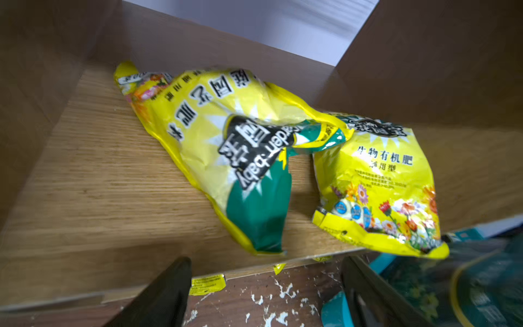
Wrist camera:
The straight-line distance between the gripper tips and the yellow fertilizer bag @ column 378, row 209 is 94 millimetres.
